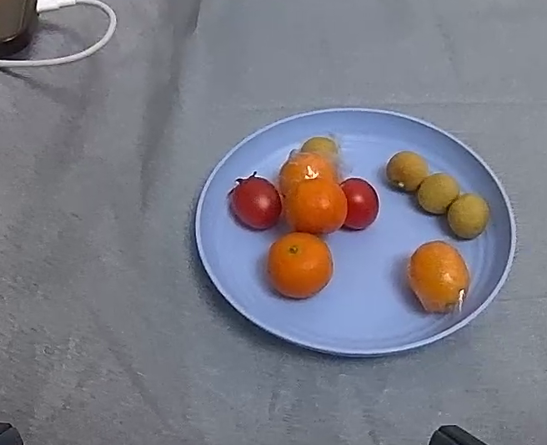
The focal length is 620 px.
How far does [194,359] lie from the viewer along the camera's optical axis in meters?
0.339

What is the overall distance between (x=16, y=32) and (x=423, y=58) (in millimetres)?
352

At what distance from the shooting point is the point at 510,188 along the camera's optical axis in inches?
16.67

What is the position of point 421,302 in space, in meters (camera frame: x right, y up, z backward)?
(0.086, -0.045, -0.352)

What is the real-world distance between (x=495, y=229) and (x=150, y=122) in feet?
0.777

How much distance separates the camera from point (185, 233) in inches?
15.47

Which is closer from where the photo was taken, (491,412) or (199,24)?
(491,412)

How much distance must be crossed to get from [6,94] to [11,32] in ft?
0.115

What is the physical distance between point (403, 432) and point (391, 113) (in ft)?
0.748

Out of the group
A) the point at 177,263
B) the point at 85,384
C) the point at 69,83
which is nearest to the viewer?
the point at 85,384

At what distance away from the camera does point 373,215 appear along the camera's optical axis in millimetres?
391

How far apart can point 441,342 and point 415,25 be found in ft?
1.104

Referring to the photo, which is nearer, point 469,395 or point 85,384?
point 85,384

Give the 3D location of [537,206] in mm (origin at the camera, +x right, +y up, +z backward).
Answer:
(186, 14, -410)

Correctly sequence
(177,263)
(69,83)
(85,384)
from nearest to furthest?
1. (85,384)
2. (69,83)
3. (177,263)

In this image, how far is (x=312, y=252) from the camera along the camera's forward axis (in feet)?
1.174

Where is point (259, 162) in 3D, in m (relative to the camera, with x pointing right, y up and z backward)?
(-0.009, 0.042, -0.431)

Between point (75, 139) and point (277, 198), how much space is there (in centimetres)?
13.2

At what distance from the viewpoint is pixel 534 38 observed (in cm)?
53.5

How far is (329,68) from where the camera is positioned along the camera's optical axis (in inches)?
20.64

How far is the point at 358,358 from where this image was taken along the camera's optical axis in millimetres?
342

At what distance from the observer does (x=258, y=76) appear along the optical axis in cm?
52.0

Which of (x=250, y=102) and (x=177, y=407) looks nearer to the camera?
(x=177, y=407)
